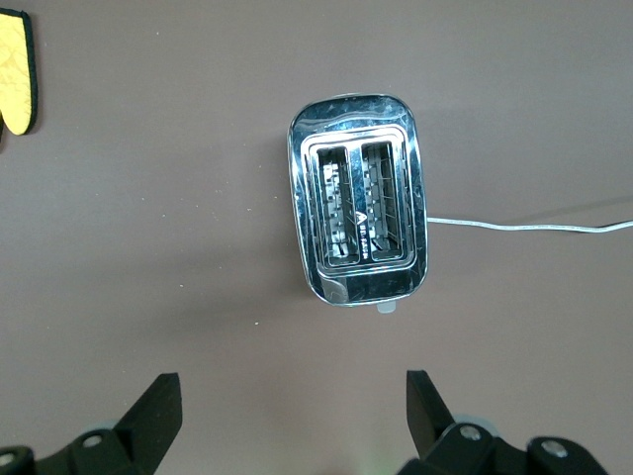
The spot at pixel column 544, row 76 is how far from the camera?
23.4 in
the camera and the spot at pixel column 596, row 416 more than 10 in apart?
yes
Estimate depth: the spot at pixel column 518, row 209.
24.6 in
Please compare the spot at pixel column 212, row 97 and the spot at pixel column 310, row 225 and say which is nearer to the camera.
the spot at pixel column 310, row 225
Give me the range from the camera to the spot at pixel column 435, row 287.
25.4 in
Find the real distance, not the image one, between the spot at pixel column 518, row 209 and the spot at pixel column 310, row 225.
15.0 in
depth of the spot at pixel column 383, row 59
23.4 in
